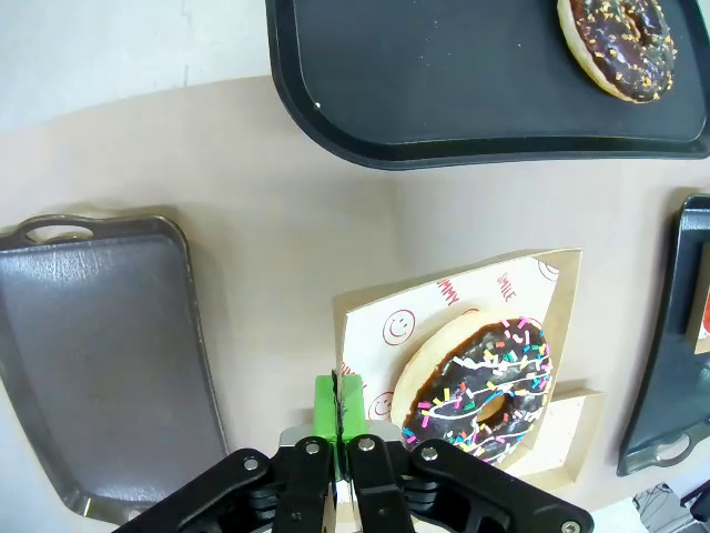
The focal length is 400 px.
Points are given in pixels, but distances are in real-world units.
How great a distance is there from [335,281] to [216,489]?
0.27m

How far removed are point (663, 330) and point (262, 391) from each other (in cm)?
45.2

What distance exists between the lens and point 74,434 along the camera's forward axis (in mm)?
378

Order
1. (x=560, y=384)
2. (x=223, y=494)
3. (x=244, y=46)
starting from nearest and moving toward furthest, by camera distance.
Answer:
(x=223, y=494)
(x=244, y=46)
(x=560, y=384)

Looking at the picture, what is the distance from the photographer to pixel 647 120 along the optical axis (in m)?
0.30

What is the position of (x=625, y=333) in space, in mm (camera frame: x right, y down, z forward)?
(329, 70, 395)

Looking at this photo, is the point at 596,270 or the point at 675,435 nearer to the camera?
the point at 596,270

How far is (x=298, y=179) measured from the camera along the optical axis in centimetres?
32.6

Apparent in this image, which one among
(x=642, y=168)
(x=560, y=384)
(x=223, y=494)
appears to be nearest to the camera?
(x=223, y=494)

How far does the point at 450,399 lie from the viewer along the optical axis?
0.16 meters

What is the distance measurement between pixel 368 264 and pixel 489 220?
0.12m

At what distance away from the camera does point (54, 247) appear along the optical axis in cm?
32.0

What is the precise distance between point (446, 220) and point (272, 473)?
0.951 feet

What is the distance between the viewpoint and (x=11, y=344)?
1.121 feet

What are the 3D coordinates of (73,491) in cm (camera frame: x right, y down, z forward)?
(-37.8, 29.9, 40.6)

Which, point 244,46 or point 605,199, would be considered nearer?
point 244,46

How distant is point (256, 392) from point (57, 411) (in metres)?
0.26

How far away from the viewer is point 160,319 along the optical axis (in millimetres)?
345

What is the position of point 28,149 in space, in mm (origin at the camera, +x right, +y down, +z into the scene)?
(-315, -124, 294)

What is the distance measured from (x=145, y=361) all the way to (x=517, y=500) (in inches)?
14.49

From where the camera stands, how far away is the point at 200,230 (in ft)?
1.08

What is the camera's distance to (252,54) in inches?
11.60
